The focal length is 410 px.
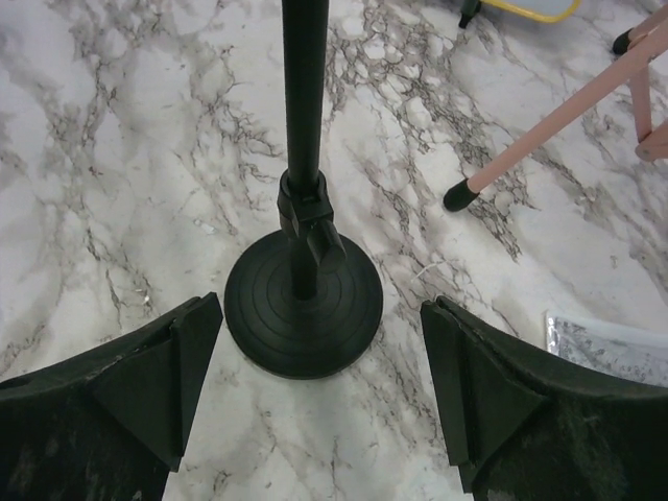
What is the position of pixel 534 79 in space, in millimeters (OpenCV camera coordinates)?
(203, -179, 417)

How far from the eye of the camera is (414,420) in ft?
0.876

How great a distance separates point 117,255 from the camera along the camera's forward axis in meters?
0.305

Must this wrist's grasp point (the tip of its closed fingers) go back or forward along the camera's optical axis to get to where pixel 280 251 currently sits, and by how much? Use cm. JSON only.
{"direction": "forward", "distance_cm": 14.2}

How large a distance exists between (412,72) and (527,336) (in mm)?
275

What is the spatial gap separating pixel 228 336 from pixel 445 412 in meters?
0.193

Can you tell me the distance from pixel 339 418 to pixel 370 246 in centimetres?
12.7

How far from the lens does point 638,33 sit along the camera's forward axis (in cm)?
41.0

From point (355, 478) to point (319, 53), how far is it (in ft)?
0.777

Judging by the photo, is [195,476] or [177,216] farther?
[177,216]

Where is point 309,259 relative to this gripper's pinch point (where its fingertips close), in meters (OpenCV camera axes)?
(-0.010, -0.016, 0.080)

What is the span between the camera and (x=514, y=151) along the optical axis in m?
0.289

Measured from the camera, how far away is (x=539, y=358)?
0.288ft

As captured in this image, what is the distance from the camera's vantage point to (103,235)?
0.311 meters

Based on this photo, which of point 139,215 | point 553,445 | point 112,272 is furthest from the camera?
point 139,215

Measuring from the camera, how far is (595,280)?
320mm

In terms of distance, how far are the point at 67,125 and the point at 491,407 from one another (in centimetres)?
40.6

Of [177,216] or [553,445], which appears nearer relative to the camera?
[553,445]

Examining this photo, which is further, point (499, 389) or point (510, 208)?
point (510, 208)

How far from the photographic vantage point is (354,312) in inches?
11.03

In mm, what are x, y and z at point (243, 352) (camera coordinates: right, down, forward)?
(-62, 65, 269)

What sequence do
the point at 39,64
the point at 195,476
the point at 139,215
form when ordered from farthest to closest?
the point at 39,64
the point at 139,215
the point at 195,476

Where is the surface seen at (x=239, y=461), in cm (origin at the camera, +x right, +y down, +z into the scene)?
(-6.0, 12.8, 25.0)

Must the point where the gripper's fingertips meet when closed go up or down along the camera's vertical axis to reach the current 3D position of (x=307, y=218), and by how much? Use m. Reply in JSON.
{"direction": "up", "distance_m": 0.034}

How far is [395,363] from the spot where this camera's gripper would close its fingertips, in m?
0.152

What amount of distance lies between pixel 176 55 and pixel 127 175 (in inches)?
5.75

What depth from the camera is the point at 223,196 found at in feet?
1.090
